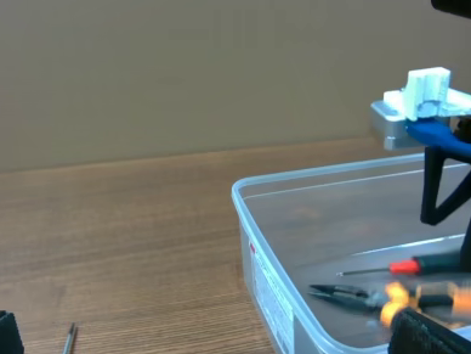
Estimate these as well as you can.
Q: Swinging the camera right or left: which one points it more away from the container at pixel (330,222)?
A: left
Q: Suppose the image is mirrored so that its left and right trade places. Is the container at pixel (330,222) then on the left or right side?
A: left
Q: If this photo were flipped top-to-bottom, on which side of centre would the screwdriver at pixel (438,263) be: left or right?
A: right
